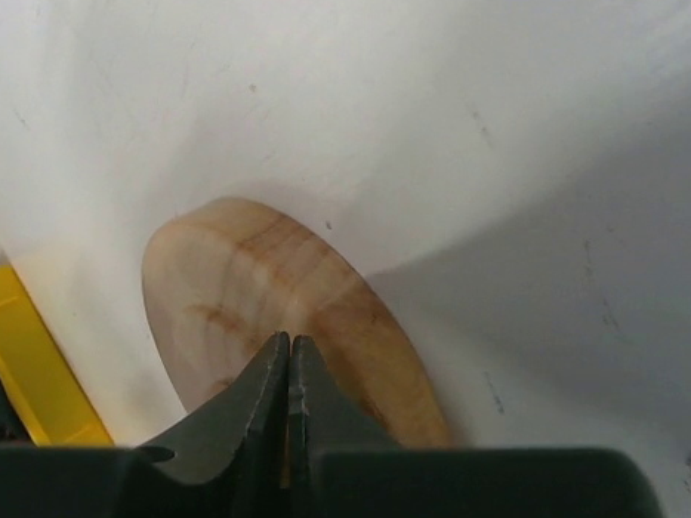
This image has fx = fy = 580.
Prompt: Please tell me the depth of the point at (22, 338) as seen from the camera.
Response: 54.7 cm

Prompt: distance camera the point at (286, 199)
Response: 17.4 cm

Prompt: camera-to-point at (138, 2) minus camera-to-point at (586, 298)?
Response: 7.1 cm

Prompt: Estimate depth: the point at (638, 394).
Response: 11.6 cm

